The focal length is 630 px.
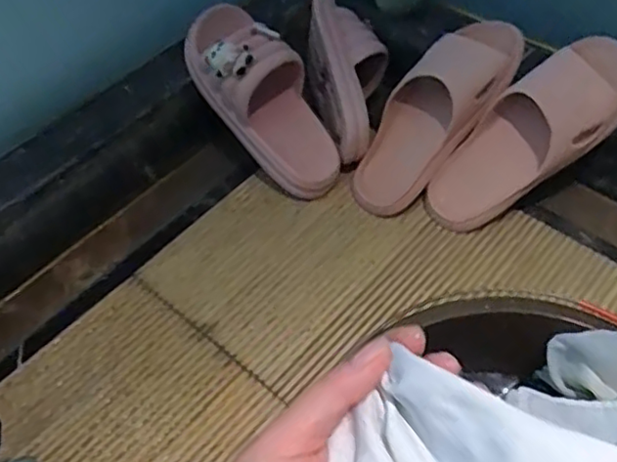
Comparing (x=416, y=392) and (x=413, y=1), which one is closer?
(x=416, y=392)

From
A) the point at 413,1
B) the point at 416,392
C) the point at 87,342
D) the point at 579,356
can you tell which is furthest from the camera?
the point at 413,1

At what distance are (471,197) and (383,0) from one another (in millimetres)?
291

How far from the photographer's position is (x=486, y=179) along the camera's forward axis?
691 millimetres

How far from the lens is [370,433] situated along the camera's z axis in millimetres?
241

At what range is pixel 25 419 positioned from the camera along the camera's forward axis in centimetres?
59.2

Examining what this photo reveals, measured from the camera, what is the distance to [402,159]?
0.728m

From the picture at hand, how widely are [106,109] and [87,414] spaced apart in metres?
0.343

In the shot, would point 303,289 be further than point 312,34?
No

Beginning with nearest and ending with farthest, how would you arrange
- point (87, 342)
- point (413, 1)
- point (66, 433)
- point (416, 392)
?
point (416, 392), point (66, 433), point (87, 342), point (413, 1)

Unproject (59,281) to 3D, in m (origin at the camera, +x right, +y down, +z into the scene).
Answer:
(-0.283, 0.058, 0.719)

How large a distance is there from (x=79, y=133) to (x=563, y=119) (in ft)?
1.710

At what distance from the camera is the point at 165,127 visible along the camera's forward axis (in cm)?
76.9

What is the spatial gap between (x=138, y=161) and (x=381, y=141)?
0.289 metres

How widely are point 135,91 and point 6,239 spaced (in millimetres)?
225

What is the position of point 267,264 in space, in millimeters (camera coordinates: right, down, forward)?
(-45, 37, 690)

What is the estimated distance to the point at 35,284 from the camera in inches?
27.82

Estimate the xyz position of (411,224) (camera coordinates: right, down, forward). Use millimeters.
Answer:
(117, -8, 715)

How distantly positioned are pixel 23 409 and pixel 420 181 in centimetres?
47.5

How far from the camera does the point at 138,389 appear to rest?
0.614 meters

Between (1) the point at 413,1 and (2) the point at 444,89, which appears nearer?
(2) the point at 444,89

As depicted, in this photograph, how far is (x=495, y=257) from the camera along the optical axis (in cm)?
68.7

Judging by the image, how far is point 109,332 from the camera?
0.652 m
